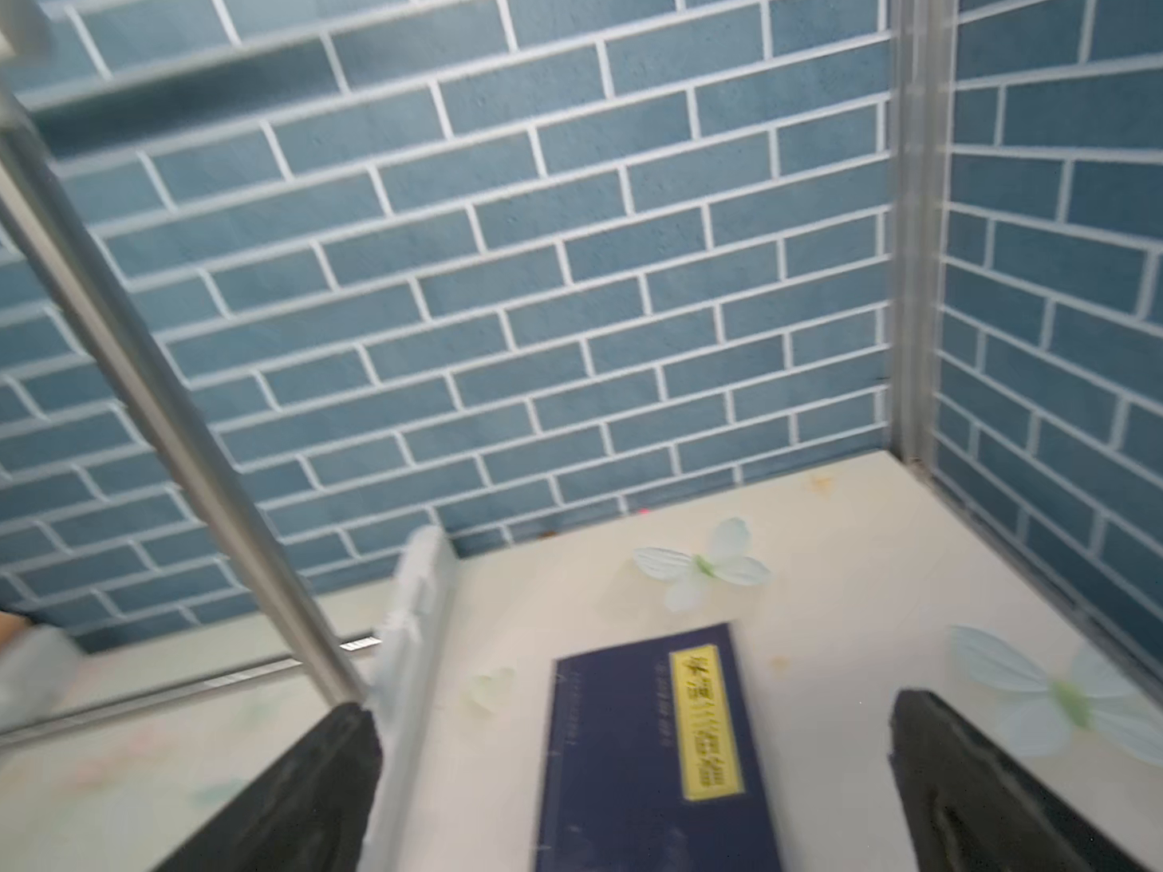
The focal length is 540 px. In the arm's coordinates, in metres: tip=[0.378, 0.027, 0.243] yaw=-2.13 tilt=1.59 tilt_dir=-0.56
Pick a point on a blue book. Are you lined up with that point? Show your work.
Blue book: pixel (652, 770)
Spot straight below the gripper: below the picture
Error right in the picture: about -0.035 m
Error up in the picture: about 0.137 m
Picture right, in the arm's axes = (cos(yaw), sin(yaw)) = (cos(-2.13), sin(-2.13)) = (-0.531, -0.848)
Picture up, in the arm's axes = (-sin(yaw), cos(yaw)) = (0.848, -0.531)
Move = error right * picture right + error up * picture up = -0.035 * (-0.531, -0.848) + 0.137 * (0.848, -0.531) = (0.135, -0.043) m
Goal = tip + move = (0.378, 0.027) + (0.135, -0.043) = (0.513, -0.016) m
Length of the move = sqrt(0.135^2 + (-0.043)^2) = 0.142 m
Lined up (within 0.02 m)? 0.142 >= 0.02, so no
